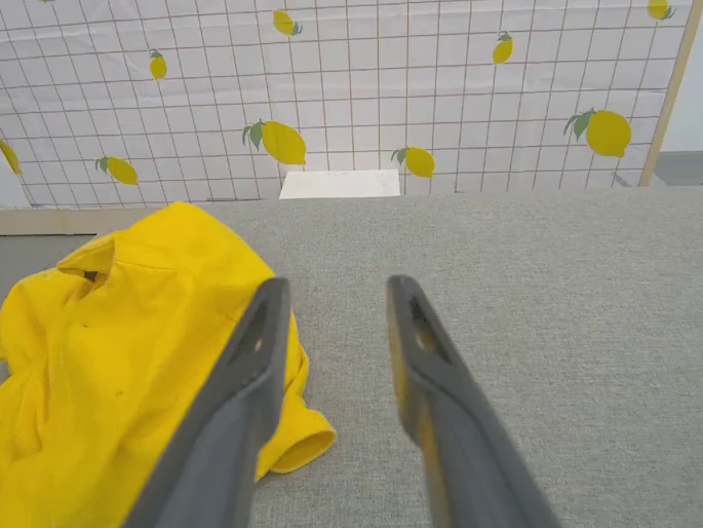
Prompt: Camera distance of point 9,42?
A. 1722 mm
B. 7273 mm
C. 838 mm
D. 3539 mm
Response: C

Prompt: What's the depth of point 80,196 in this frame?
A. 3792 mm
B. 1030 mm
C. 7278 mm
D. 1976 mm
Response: B

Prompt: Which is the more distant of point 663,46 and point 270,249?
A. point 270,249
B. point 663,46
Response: B

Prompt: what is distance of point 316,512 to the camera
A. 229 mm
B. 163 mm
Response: A

